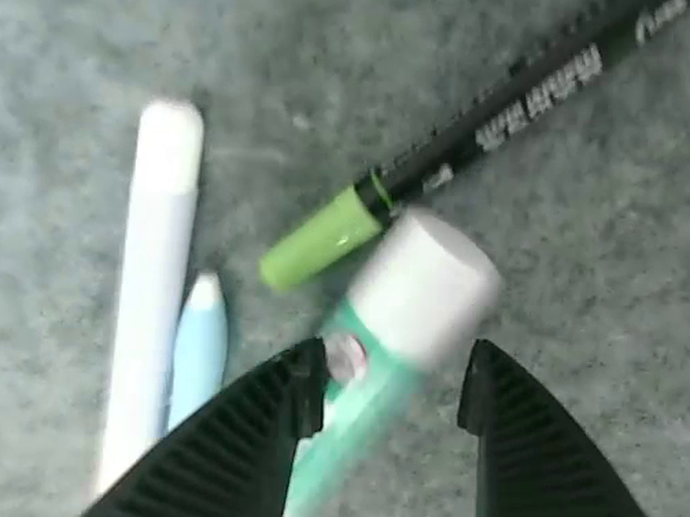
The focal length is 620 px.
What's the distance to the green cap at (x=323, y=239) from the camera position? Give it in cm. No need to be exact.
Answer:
Estimated at 11 centimeters.
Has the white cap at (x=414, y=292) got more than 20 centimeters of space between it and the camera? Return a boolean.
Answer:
false
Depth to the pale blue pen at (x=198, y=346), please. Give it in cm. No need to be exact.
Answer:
The camera is 12 centimeters from the pale blue pen at (x=198, y=346).
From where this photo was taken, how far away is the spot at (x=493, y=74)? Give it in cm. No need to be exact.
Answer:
It's roughly 11 centimeters from the lens.
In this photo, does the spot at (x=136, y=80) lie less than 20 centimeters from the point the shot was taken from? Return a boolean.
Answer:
true
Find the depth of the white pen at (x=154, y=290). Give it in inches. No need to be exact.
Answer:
Around 5 inches.
